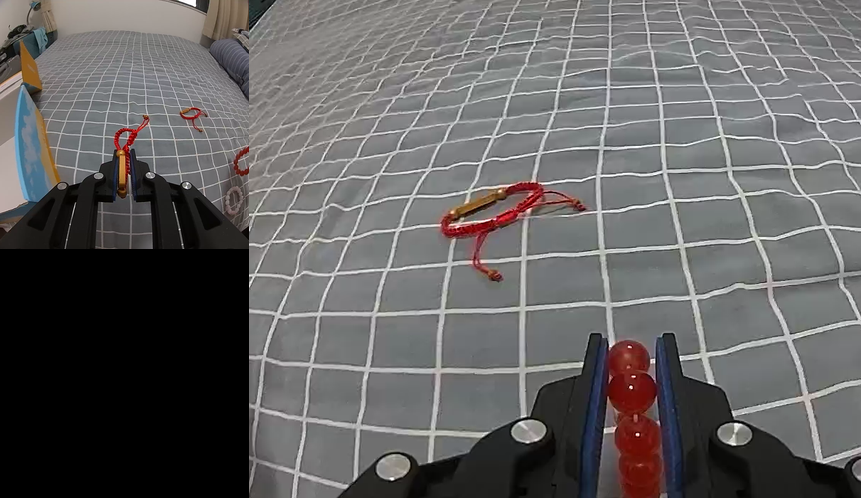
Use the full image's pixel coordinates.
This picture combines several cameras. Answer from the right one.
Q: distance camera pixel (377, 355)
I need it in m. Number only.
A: 0.247
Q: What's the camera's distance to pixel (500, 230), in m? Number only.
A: 0.291
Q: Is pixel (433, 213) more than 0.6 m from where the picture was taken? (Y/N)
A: N
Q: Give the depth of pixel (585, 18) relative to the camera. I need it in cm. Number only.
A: 54.8
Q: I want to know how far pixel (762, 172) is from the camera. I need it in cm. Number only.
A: 29.3
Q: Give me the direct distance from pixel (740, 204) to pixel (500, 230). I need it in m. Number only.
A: 0.162
